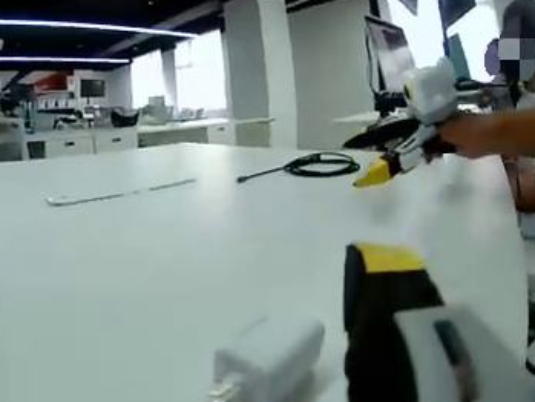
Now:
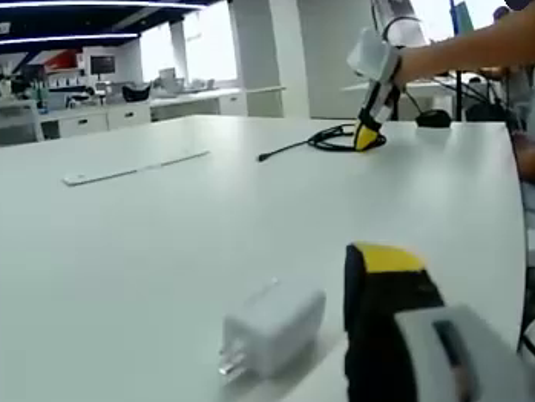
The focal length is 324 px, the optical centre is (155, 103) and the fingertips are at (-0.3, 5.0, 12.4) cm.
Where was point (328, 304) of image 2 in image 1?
[326, 336]
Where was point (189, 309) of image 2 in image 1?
[175, 339]
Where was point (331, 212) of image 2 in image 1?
[322, 242]
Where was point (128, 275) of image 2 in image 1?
[111, 301]
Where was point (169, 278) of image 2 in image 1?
[154, 306]
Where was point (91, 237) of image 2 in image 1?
[74, 259]
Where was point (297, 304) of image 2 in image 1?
[294, 337]
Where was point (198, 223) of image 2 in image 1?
[186, 250]
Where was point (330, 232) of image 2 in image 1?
[322, 262]
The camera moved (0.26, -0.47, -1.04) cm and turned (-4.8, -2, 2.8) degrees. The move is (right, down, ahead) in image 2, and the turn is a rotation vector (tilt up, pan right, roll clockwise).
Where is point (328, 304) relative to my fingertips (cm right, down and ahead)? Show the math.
Match in image 1: (326, 336)
Lens distortion: too large to triangulate
Depth by eye: about 15.4 cm
Right of the camera: about 11.0 cm
Down from the camera: about 12.8 cm
Offset = (right, down, depth) - fingertips = (11.0, 12.8, 15.4) - (-0.3, 5.0, 12.4) = (11.3, 7.8, 3.0) cm
Would the fingertips close on that exact spot? no
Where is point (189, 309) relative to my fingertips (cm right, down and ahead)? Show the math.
Match in image 1: (175, 339)
Lens distortion: too large to triangulate
Depth by eye: about 18.2 cm
Right of the camera: about 2.3 cm
Down from the camera: about 13.6 cm
Offset = (right, down, depth) - fingertips = (2.3, 13.6, 18.2) - (-0.3, 5.0, 12.4) = (2.6, 8.6, 5.8) cm
Would the fingertips close on that exact spot? no
